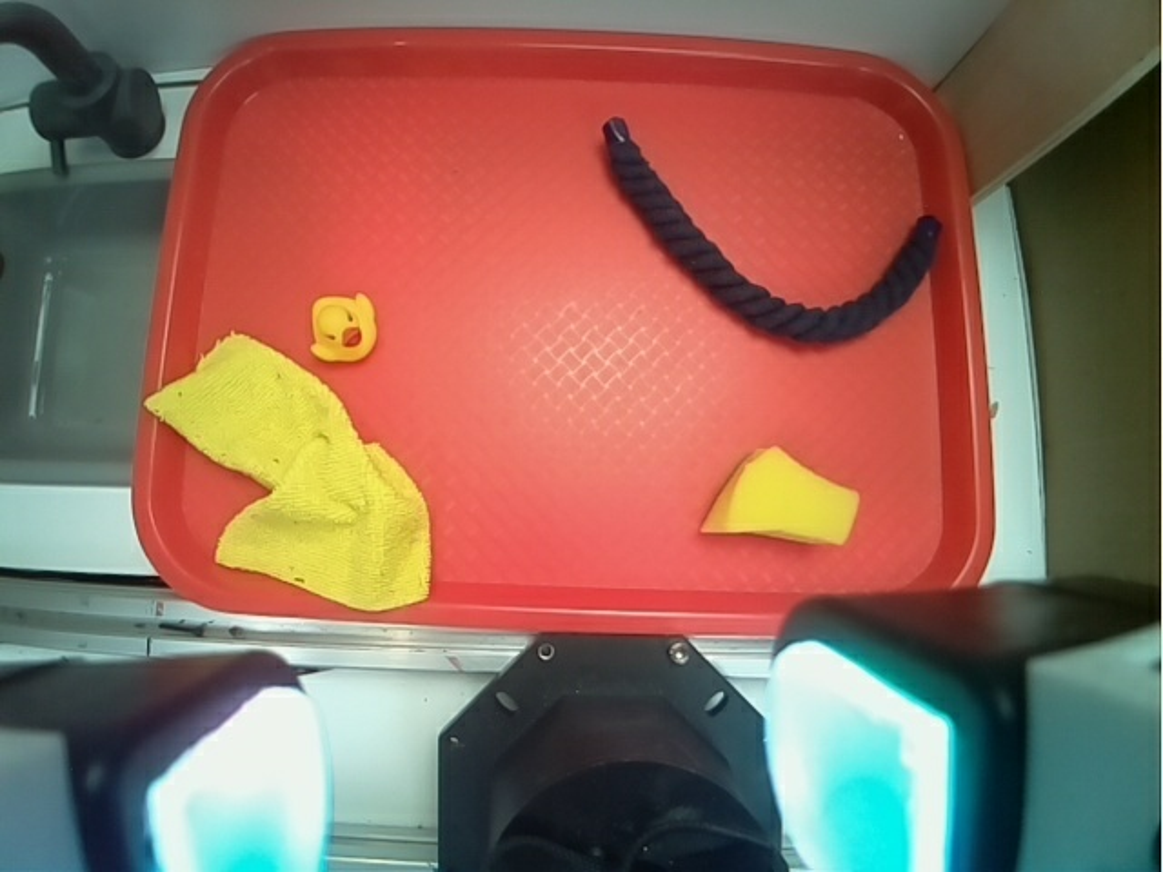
> Teleop here, how wide is the small rubber duck so I can set the jaws, in centimeters? Number only.
2.9
> I'd like to know the width of the yellow sponge wedge. In centimeters, please. Number only.
3.8
> Not the pixel distance, the real one: how far is the dark faucet at pixel (82,91) from the yellow cloth at pixel (309,482), in centimeters? Number only.
23.9
